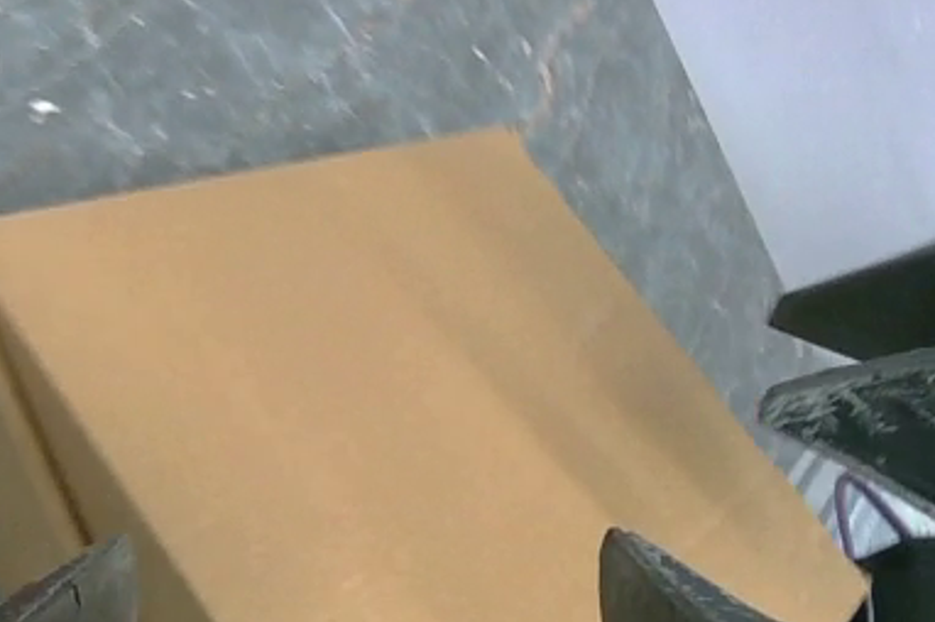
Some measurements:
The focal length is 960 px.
How far past the fingertips, in the pointing direction, is the box @ (365, 395) in inches? Digits only.
4.3
